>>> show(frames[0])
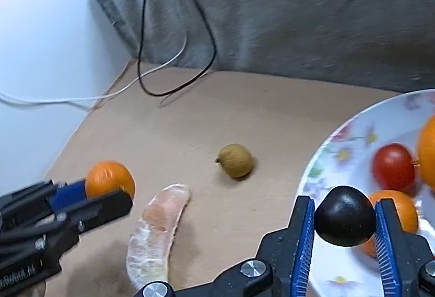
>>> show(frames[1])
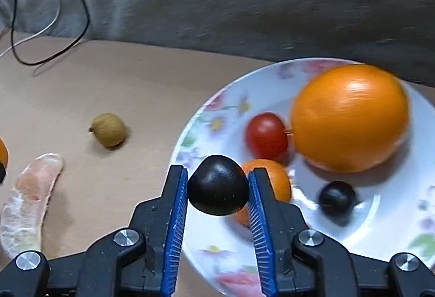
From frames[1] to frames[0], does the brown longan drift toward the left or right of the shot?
right
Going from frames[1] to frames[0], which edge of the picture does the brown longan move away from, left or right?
left
